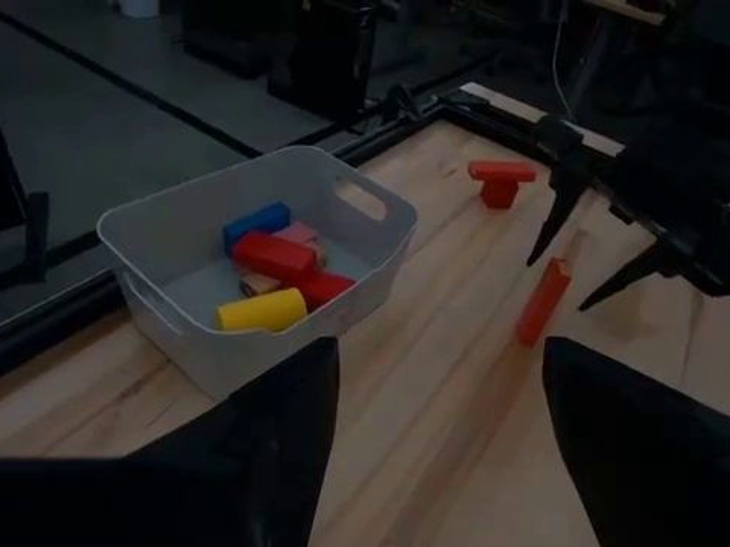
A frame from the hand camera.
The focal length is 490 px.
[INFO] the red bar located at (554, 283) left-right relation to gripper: right
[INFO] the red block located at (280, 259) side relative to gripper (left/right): left
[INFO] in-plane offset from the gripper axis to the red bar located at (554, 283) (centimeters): right by 11 / down by 8
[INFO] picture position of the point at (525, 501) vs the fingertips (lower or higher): lower
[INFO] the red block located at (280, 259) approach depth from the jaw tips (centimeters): 27
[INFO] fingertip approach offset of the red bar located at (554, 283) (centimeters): 26
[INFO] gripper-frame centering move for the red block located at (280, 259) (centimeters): left by 10 / down by 6
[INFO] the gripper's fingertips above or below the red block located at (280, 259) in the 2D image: below
